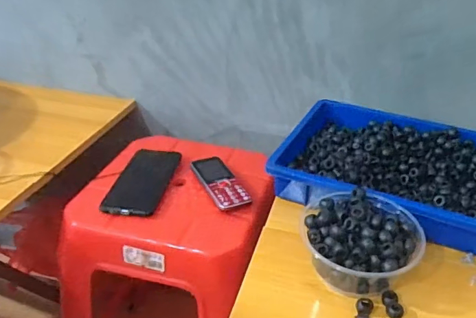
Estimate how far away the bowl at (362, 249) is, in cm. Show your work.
Edge pixels: (301, 237), (425, 237)
Actual size across the line of sight ≈ 13.9 cm
Apparent size = 425 − 301 = 124 px
Focal length ≈ 450 px
Depth = focal length × actual size ÷ apparent size = 450 × 13.9 ÷ 124 = 50.4 cm
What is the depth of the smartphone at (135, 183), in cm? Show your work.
Edge pixels: (99, 209), (181, 154)
Actual size across the line of sight ≈ 15.1 cm
Apparent size = √((181 − 99)² + (209 − 154)²) = 99 px
Depth = focal length × actual size ÷ apparent size = 450 × 15.1 ÷ 99 = 68.6 cm
